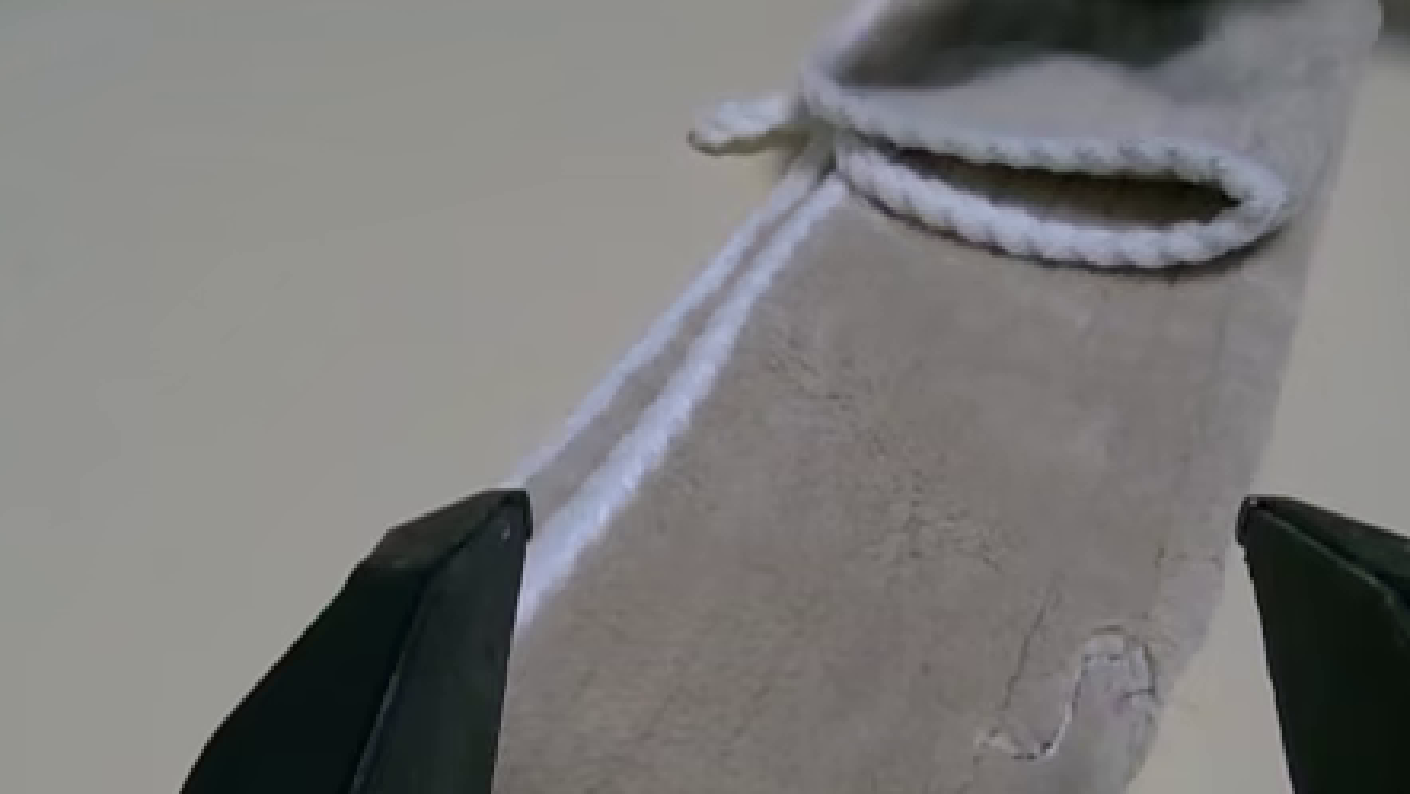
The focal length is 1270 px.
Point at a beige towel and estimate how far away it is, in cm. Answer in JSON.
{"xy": [882, 540], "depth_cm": 24.8}
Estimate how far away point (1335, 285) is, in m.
0.311
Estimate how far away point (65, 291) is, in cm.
32.0
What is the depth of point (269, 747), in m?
0.079
